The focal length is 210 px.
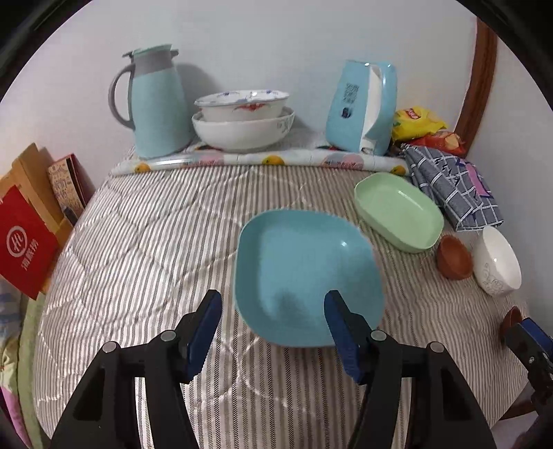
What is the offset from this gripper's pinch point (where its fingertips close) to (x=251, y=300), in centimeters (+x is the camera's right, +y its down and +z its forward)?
(-2.0, 2.0, 5.7)

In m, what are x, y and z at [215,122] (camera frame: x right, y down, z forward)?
(-0.099, -0.202, 0.314)

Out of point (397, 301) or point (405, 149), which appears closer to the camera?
point (397, 301)

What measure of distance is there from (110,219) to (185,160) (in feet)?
0.547

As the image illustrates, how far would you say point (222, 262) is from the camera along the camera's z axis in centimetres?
23.6

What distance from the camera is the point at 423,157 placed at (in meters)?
0.304

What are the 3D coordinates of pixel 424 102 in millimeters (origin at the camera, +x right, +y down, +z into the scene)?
(435, -396, 397)

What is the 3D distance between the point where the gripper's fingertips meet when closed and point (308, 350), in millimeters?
89

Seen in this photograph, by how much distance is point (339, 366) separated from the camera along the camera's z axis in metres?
0.167

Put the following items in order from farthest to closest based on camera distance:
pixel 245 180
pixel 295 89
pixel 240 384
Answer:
pixel 295 89 > pixel 245 180 > pixel 240 384

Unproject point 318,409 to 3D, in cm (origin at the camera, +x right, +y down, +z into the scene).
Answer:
(4.0, 15.0, 14.1)

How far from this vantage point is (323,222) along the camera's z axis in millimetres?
238

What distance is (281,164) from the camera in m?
0.350

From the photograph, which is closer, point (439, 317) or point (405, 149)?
point (439, 317)

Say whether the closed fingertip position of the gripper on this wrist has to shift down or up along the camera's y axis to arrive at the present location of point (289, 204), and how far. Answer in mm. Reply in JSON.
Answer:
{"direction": "up", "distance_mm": 85}

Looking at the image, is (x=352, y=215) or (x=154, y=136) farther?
(x=154, y=136)

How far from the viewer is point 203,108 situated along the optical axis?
0.302 m

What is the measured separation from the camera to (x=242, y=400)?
0.146 meters

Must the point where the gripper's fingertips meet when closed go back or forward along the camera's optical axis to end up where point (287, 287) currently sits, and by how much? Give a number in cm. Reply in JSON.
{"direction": "forward", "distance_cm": 7.7}

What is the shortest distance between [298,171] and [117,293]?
1.086ft

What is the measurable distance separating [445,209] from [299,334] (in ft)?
1.116

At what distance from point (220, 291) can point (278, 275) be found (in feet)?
0.208

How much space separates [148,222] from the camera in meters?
0.271

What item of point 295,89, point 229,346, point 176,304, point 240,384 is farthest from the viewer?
point 295,89

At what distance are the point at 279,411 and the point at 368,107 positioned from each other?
452 millimetres

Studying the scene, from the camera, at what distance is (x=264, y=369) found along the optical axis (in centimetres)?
16.6

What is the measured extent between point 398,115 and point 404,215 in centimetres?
30.5
